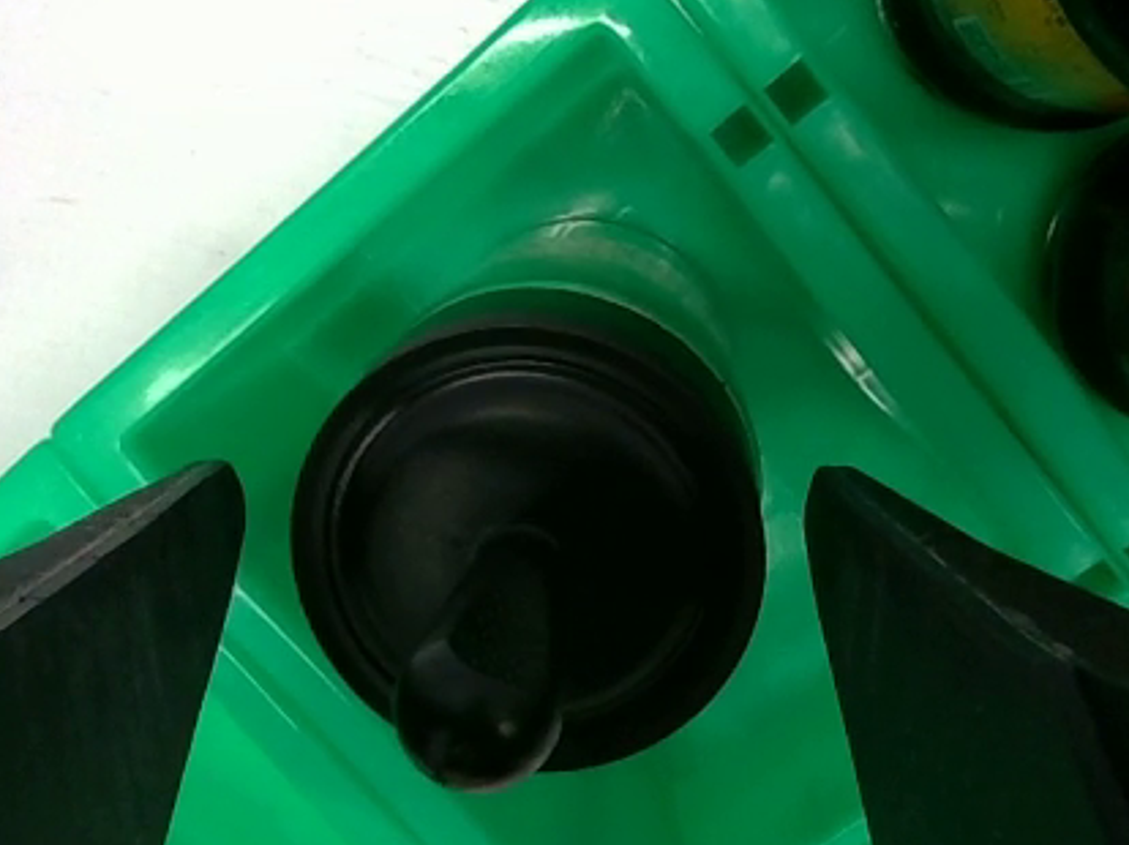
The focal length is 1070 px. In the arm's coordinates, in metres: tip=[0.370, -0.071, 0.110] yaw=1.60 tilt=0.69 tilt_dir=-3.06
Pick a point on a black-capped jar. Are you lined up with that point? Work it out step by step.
Black-capped jar: at (530, 546)
Where the gripper would land if lowered straight down: (522, 484)
Offset right in the picture ≈ 0.004 m
Offset up in the picture ≈ 0.001 m
Picture right, in the arm's axes = (cos(yaw), sin(yaw)) = (cos(1.60), sin(1.60)) = (-0.029, 1.000)
Picture up, in the arm's axes = (-sin(yaw), cos(yaw)) = (-1.000, -0.029)
Move = offset right · picture right + offset up · picture up = 0.004 · (-0.029, 1.000) + 0.001 · (-1.000, -0.029) = (-0.001, 0.004) m
New position = tip + move = (0.370, -0.071) + (-0.001, 0.004) = (0.369, -0.067) m
Distance to move = √((-0.001)² + 0.004²) = 0.004 m
Lined up (within 0.02 m)? 0.004 < 0.02, so yes
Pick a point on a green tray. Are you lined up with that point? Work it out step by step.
Green tray: at (601, 34)
Where the gripper would land if lowered straight down: (522, 484)
Offset right in the picture ≈ 0.011 m
Offset up in the picture ≈ 0.062 m
Picture right, in the arm's axes = (cos(yaw), sin(yaw)) = (cos(1.60), sin(1.60)) = (-0.029, 1.000)
Picture up, in the arm's axes = (-sin(yaw), cos(yaw)) = (-1.000, -0.029)
Move = offset right · picture right + offset up · picture up = 0.011 · (-0.029, 1.000) + 0.062 · (-1.000, -0.029) = (-0.062, 0.009) m
New position = tip + move = (0.370, -0.071) + (-0.062, 0.009) = (0.308, -0.062) m
Distance to move = √((-0.062)² + 0.009²) = 0.063 m
Lined up (within 0.02 m)? 0.063 ≥ 0.02, so no
